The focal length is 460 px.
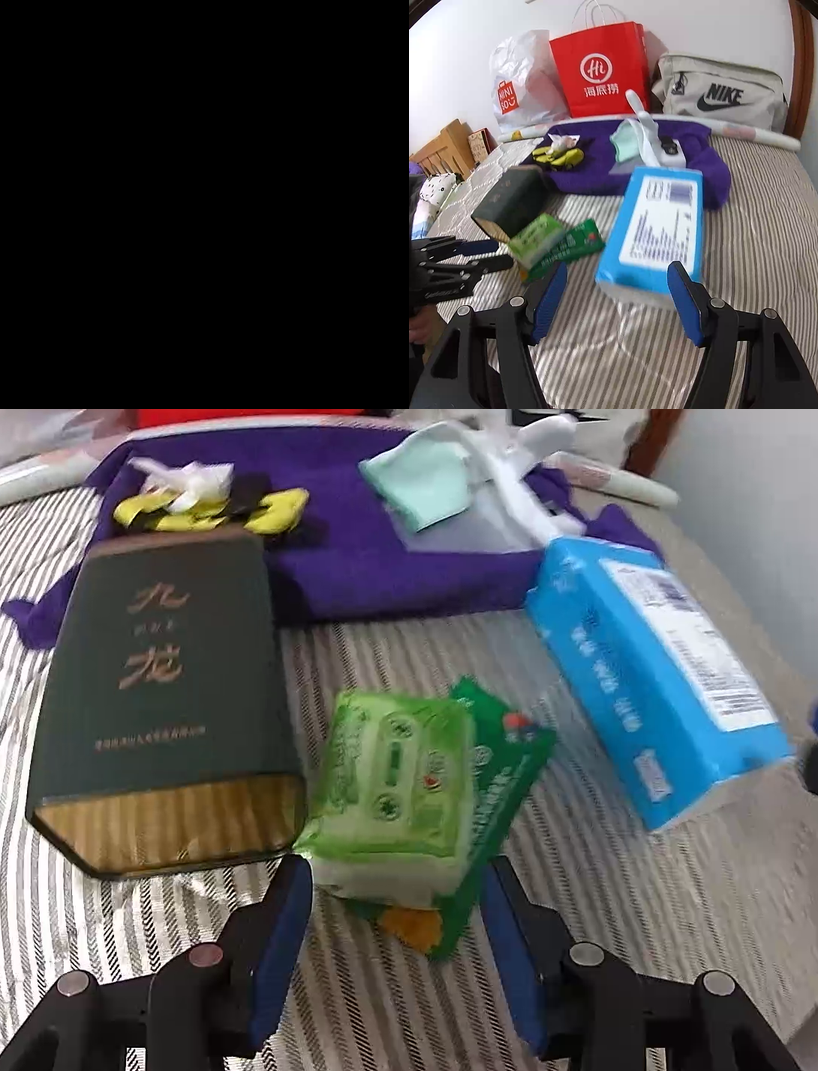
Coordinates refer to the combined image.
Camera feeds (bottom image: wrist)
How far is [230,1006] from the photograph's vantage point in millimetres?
64

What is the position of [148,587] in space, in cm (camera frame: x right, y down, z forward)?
(-8.8, -5.3, 13.4)

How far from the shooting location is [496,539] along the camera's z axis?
0.269 meters

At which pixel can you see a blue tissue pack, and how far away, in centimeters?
[659,679], 17.8 centimeters

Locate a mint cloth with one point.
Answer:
(421, 481)

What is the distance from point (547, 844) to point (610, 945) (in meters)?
0.052

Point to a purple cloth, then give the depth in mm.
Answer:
[372,560], 207 mm

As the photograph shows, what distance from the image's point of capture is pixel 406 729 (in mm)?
168

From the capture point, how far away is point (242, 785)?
0.109 m

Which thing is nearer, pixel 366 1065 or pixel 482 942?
pixel 366 1065

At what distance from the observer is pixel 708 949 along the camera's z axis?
173mm

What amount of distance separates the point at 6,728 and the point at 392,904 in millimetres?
193

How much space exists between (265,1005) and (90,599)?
0.141m

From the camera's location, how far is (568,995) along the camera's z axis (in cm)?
6.9

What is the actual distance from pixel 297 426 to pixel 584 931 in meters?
0.394

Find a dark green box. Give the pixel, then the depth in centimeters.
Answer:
(172, 701), 11.1 centimeters

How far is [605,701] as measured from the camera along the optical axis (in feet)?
0.708

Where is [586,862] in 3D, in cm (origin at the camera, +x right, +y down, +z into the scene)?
(7.7, 5.3, 18.4)

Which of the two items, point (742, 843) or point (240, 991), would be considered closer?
point (240, 991)

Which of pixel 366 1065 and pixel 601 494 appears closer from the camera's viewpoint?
pixel 366 1065

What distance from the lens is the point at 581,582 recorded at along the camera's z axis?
214 mm
